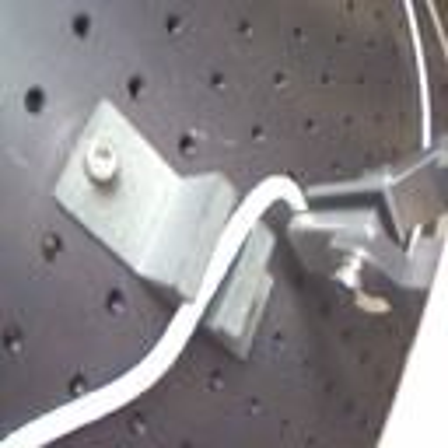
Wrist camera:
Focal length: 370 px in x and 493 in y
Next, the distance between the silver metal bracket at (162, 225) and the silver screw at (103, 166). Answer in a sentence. I get 2.5 cm.
